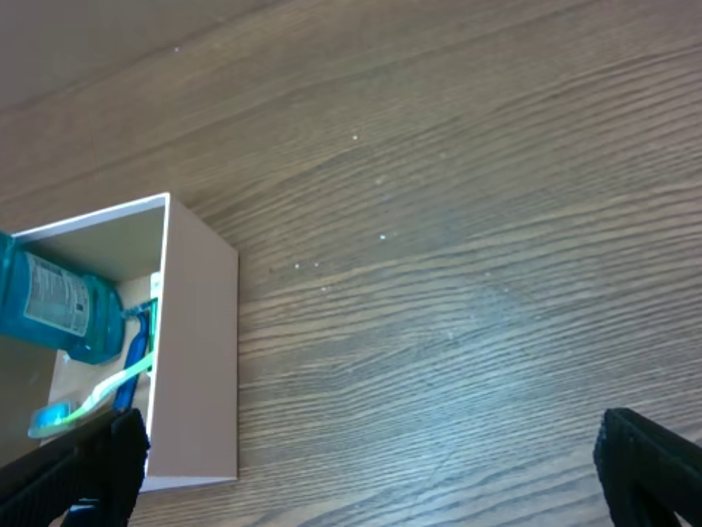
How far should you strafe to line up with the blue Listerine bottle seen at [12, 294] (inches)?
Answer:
The sideways correction needed to align the end effector with the blue Listerine bottle seen at [12, 294] is 9.6 in left.
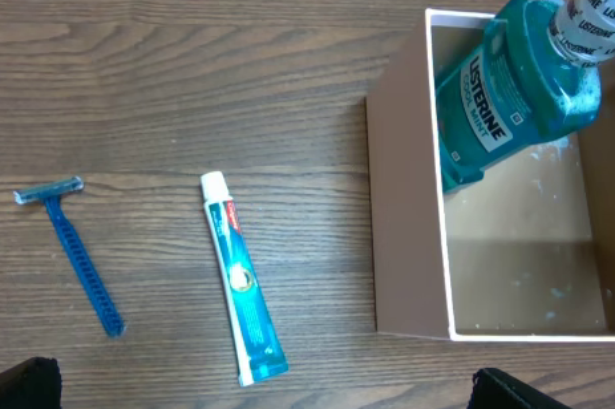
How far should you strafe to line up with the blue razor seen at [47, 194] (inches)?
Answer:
The sideways correction needed to align the end effector with the blue razor seen at [47, 194] is 5.7 in left.
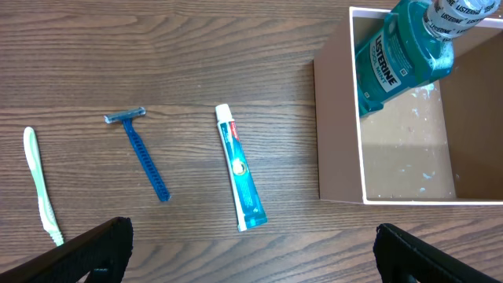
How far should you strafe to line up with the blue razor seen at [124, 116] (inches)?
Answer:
The sideways correction needed to align the end effector with the blue razor seen at [124, 116] is 5.6 in left.
